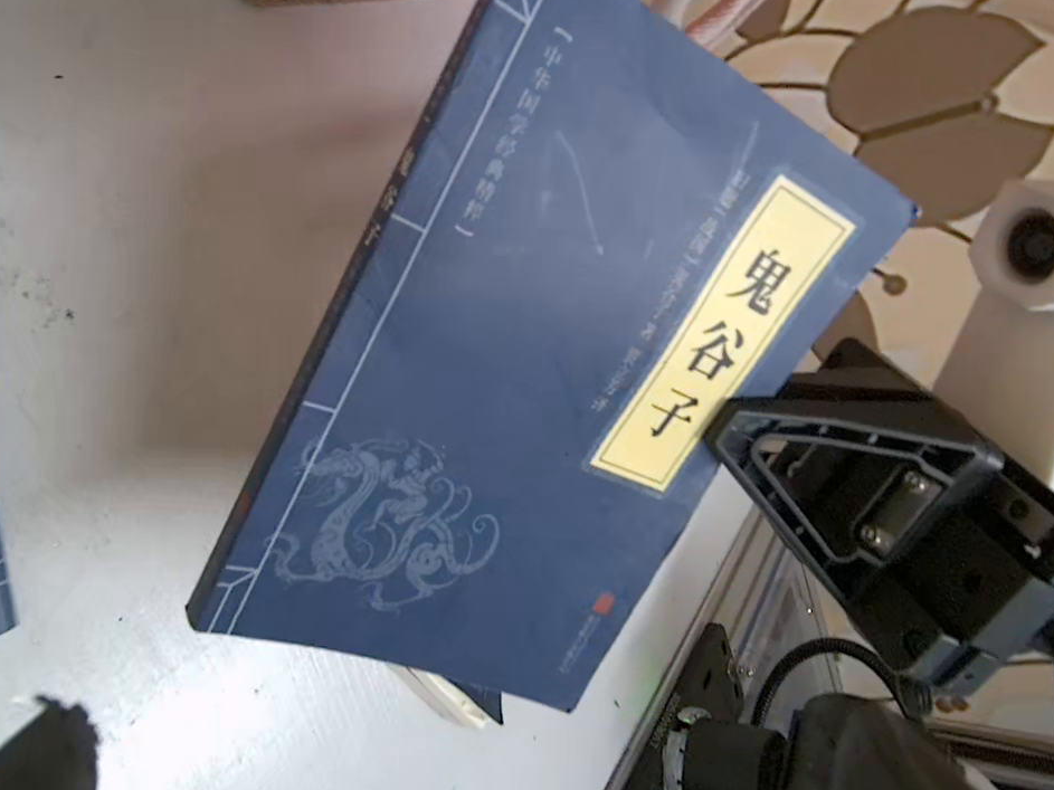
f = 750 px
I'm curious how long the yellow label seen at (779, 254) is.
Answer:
9.7cm
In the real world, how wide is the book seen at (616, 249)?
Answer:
18.6cm
